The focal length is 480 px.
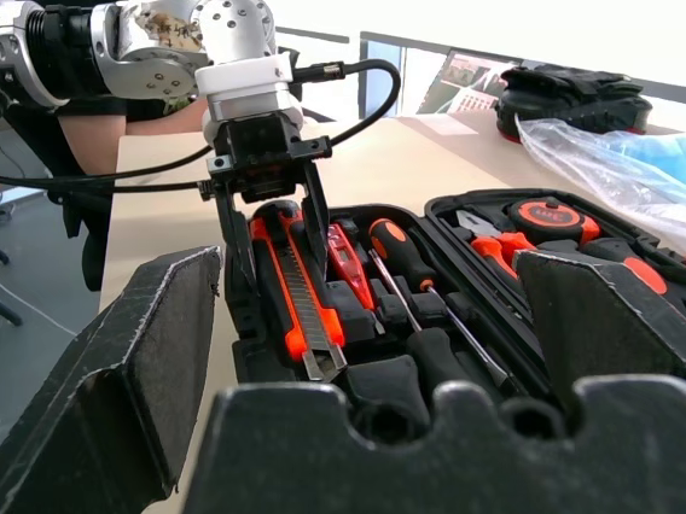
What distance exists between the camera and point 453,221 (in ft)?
1.258

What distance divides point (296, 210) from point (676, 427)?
0.916 ft

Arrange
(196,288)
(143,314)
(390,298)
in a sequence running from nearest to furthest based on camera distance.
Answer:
1. (143,314)
2. (196,288)
3. (390,298)

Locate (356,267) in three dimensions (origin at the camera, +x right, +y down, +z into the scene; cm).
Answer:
(0.9, 0.6, 29.7)

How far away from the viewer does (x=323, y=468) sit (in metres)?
0.044

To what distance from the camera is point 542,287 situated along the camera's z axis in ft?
0.302

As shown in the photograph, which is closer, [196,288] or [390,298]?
[196,288]

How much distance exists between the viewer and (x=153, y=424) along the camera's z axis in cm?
6.3

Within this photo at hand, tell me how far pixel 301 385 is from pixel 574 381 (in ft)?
0.168

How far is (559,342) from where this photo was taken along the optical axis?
0.282 feet

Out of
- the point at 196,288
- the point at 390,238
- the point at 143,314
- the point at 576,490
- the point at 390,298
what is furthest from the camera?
the point at 390,238

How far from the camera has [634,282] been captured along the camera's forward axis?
0.234 feet

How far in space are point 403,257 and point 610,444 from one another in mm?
273

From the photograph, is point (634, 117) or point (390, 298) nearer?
point (390, 298)

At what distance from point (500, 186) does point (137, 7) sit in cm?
36.2

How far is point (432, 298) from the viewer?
0.278 meters

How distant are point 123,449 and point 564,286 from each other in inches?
2.88

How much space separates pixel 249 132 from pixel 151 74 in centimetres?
10.8

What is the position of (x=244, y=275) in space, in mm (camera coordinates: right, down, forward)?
(-54, 10, 261)

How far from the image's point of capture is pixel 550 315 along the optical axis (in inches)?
3.53

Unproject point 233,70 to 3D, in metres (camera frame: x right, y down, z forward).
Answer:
(-0.057, -0.097, 0.246)

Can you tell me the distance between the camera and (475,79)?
1010 mm

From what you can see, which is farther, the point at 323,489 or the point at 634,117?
the point at 634,117
